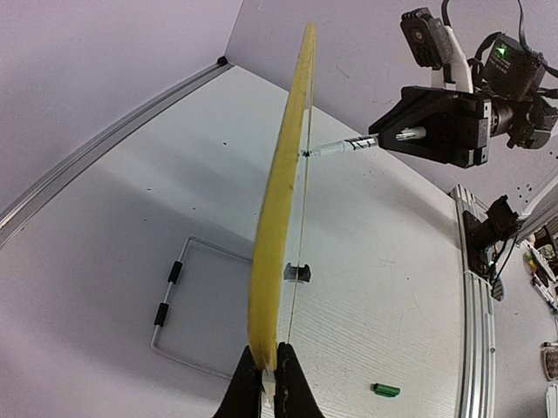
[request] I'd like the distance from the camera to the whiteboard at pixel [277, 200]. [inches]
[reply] 2.4
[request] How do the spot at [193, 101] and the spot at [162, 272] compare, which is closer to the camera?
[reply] spot at [162, 272]
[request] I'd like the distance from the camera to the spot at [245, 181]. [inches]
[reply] 19.0
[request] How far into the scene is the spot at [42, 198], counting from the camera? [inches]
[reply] 13.2
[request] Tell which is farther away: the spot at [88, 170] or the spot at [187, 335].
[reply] spot at [88, 170]
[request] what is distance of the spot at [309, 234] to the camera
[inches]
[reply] 18.1
